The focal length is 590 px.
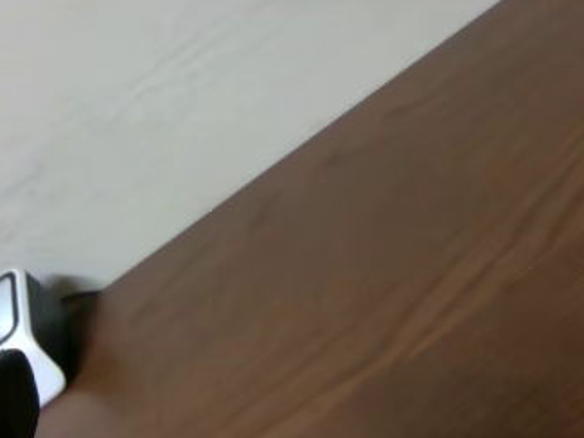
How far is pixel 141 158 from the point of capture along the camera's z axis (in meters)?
0.594

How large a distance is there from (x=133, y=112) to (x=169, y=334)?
0.221 m

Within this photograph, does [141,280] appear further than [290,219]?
Yes

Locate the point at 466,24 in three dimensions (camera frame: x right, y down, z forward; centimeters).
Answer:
(18.6, -20.7, 60.0)

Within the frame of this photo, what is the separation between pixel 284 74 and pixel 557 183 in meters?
0.317

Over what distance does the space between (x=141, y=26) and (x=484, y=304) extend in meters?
0.403

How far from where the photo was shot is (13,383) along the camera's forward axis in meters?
0.091

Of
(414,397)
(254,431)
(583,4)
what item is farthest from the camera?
(583,4)

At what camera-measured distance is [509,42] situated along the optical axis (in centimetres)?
51.6

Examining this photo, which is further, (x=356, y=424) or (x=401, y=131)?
(x=401, y=131)

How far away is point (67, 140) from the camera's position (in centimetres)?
57.3

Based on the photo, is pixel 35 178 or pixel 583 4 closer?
pixel 583 4

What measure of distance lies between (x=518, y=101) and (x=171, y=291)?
34.6 cm

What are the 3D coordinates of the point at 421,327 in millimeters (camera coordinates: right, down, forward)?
(74, 62, 333)

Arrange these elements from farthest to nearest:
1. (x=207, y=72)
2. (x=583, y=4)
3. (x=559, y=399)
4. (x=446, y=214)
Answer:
1. (x=207, y=72)
2. (x=583, y=4)
3. (x=446, y=214)
4. (x=559, y=399)

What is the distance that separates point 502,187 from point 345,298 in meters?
0.127

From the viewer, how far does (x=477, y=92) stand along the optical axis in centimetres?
48.6

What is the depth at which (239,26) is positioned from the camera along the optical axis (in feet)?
1.830

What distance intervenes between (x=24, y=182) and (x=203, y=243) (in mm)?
185

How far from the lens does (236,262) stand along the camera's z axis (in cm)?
51.4

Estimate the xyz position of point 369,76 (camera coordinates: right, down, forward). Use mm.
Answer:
(82, -150, 603)

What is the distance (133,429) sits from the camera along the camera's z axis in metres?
0.427

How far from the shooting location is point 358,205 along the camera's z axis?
1.533 ft
